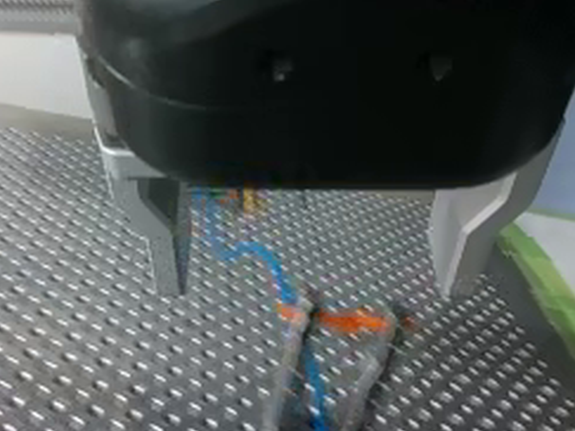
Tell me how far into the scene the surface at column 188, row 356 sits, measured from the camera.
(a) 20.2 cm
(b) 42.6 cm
(b)
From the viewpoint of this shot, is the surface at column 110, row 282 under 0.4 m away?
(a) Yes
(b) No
(b)
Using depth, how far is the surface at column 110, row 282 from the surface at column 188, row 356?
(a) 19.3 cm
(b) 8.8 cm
(b)
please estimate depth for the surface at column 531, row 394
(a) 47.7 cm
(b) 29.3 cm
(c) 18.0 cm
(a)
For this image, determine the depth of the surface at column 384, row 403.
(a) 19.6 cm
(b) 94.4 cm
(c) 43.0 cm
(c)
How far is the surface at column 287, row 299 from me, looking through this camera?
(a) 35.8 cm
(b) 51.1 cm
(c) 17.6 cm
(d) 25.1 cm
(b)
